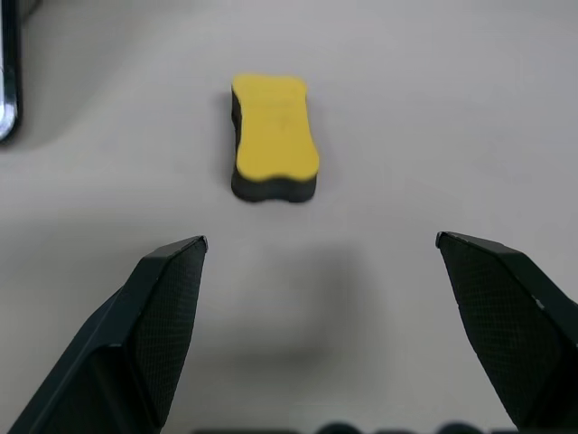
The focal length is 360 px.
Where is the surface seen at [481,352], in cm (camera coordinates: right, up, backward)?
(4.5, -3.1, -8.1)

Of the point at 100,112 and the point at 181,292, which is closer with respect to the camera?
the point at 181,292

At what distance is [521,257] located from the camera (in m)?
0.074

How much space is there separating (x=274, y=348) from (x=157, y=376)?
0.060 metres

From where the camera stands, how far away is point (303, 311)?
0.131 metres

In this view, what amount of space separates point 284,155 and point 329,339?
2.86 inches

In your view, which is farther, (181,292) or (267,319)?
(267,319)

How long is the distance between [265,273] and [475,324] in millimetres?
76

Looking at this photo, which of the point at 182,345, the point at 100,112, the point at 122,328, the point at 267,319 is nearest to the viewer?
the point at 122,328

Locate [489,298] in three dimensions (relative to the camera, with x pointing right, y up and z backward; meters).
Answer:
(0.045, -0.018, -0.078)

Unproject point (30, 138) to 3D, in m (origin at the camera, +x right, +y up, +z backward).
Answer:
(-0.106, 0.032, -0.147)

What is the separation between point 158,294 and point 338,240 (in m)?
0.095

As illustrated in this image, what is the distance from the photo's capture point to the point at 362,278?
141mm

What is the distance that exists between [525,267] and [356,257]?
78 mm

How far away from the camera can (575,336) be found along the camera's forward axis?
58 mm

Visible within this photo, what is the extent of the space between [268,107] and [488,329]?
0.120 metres

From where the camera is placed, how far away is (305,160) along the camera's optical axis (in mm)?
145

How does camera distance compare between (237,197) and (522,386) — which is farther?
(237,197)

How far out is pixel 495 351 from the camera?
7.6 centimetres

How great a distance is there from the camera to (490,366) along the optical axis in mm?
77

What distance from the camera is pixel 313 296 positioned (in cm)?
13.5

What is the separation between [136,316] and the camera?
6.1 cm

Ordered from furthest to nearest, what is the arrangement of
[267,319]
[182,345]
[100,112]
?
[100,112]
[267,319]
[182,345]
